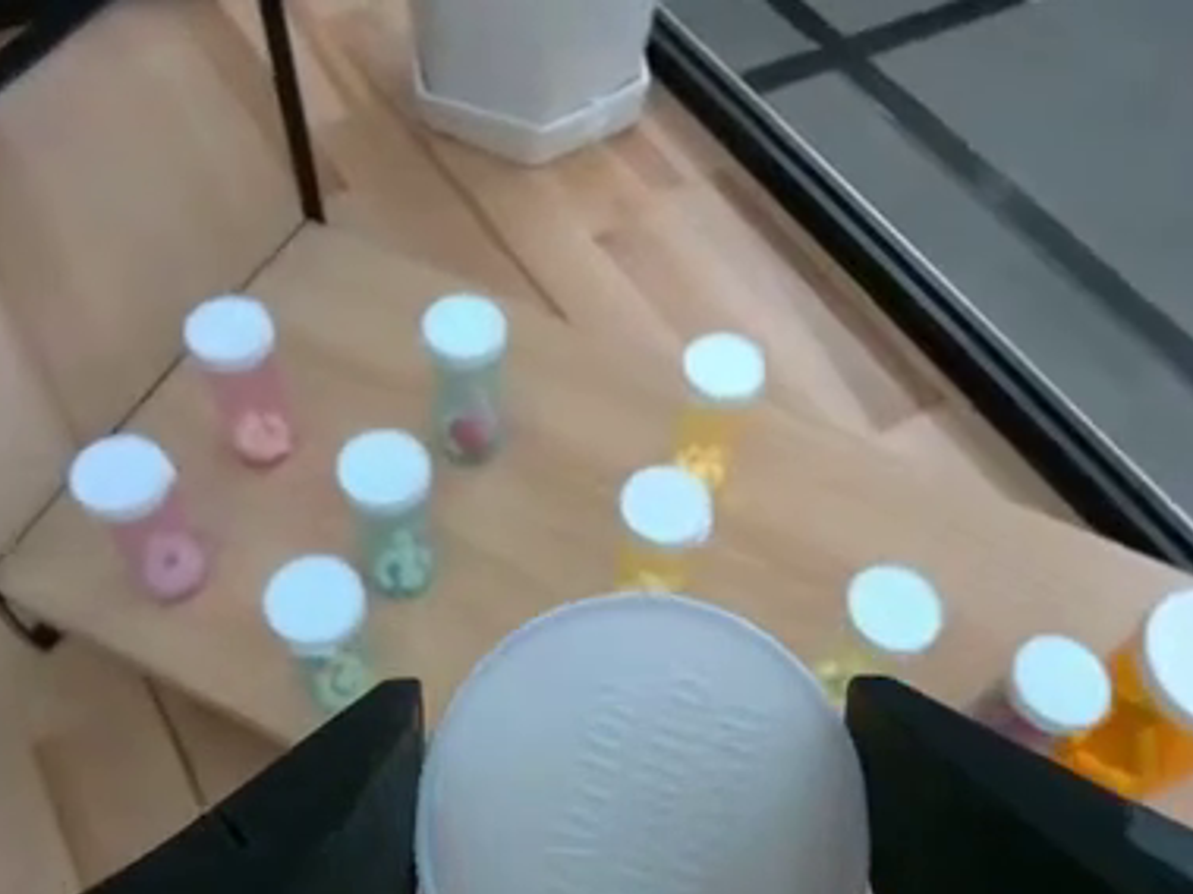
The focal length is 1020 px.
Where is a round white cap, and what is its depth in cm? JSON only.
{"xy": [313, 596], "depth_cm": 27.0}
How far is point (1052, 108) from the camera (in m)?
1.949
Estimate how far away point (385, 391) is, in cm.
38.3
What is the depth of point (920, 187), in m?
1.815
